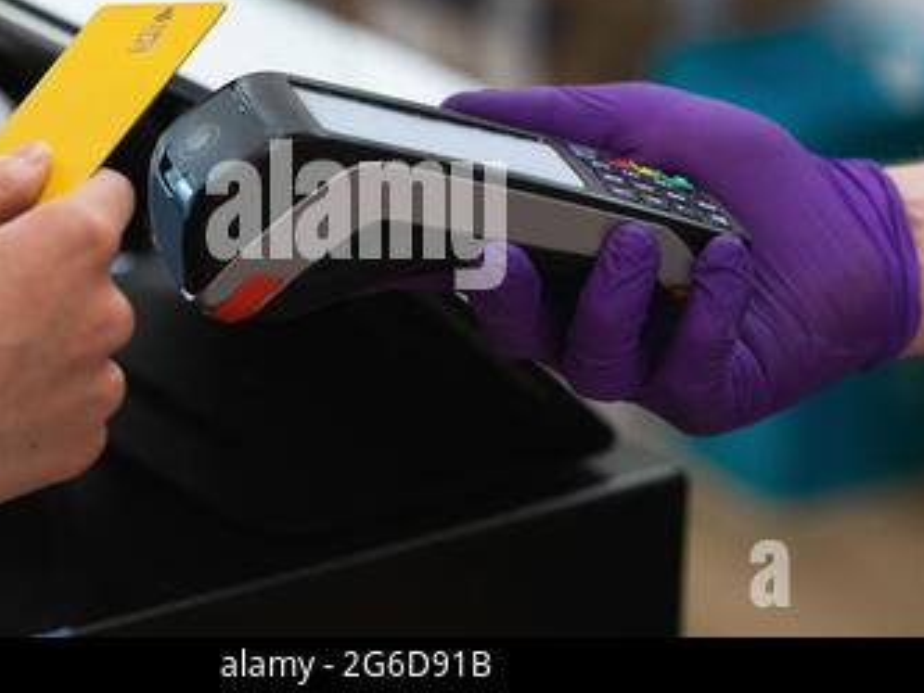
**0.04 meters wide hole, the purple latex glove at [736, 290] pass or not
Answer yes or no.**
no

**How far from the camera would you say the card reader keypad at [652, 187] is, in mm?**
886

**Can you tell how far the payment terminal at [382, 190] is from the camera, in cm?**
80.9

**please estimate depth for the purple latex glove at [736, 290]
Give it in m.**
0.874

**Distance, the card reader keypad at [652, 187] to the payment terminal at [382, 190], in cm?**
10.9

